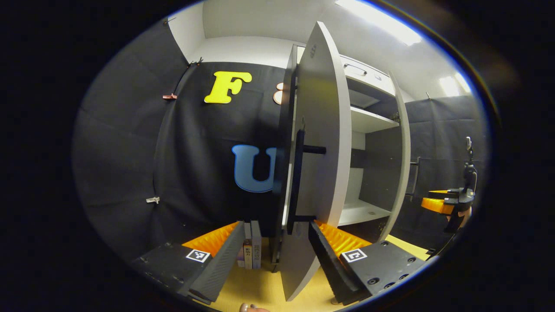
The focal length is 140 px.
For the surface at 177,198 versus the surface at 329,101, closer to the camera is the surface at 329,101.
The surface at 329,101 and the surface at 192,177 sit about 820 mm from each other.
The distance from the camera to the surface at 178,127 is 677 mm.
